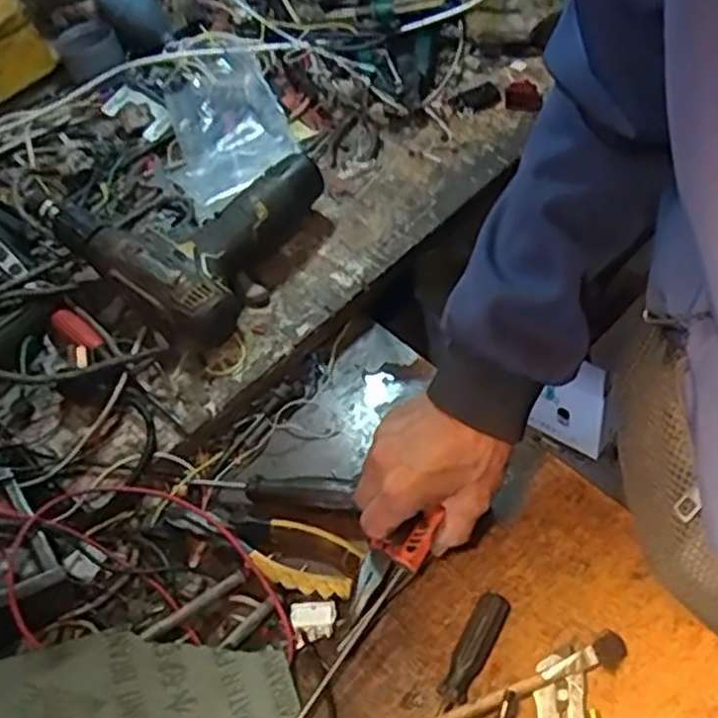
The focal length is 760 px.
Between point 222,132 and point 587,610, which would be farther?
point 222,132

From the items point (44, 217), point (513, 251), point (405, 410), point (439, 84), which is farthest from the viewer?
point (439, 84)

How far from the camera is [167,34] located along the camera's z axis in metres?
0.905

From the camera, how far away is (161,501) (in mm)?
589

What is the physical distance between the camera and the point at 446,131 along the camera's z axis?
777mm

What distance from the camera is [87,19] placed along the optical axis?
884 mm

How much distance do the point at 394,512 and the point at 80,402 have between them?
29.9cm

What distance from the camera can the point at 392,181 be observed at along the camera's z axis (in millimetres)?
750

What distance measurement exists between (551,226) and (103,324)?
41.3 cm

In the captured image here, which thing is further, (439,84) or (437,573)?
(439,84)

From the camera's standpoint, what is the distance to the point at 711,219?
0.860ft

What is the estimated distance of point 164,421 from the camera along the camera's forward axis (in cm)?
61.2

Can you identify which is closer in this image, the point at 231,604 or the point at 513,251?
the point at 513,251

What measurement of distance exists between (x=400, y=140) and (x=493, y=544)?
43.1 centimetres

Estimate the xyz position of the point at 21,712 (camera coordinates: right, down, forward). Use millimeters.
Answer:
(-199, 210, 454)

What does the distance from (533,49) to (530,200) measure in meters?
0.453

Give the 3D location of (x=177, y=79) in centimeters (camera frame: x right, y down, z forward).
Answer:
(-18.7, -29.0, 85.3)

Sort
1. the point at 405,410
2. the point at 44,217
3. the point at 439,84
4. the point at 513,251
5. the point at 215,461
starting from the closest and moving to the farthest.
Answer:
the point at 513,251, the point at 405,410, the point at 215,461, the point at 44,217, the point at 439,84

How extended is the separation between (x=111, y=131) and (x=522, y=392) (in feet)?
1.889

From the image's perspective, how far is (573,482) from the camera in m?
0.557

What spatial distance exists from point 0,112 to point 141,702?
0.660 metres

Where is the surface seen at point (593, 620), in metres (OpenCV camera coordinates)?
(0.159, 0.177, 0.489)

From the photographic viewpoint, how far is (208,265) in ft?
2.128
